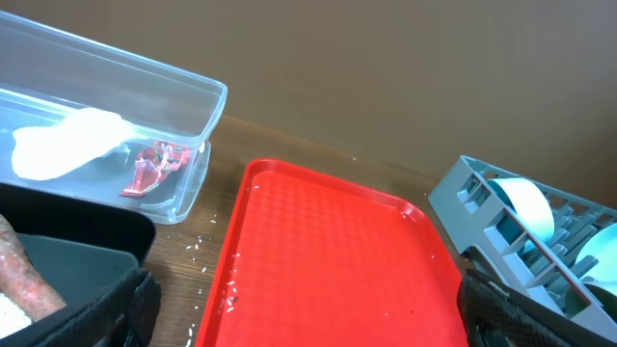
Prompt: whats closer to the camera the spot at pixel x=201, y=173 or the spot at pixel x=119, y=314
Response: spot at pixel x=119, y=314

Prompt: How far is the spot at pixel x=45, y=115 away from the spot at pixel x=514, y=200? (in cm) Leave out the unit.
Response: 53.0

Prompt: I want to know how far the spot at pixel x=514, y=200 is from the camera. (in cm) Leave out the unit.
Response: 42.0

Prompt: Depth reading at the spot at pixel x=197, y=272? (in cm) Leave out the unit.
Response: 28.5

